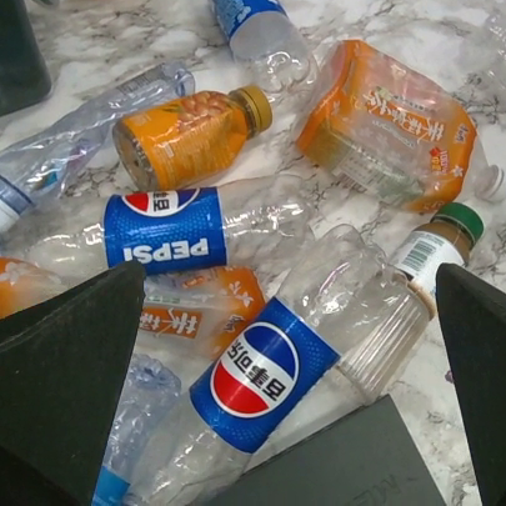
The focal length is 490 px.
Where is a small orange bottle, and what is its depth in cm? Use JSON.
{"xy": [180, 143], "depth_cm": 34.4}
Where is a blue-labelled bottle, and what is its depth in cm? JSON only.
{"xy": [266, 43], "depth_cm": 40.0}
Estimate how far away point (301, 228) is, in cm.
36.3
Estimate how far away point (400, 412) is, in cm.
35.8
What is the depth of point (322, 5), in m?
0.507
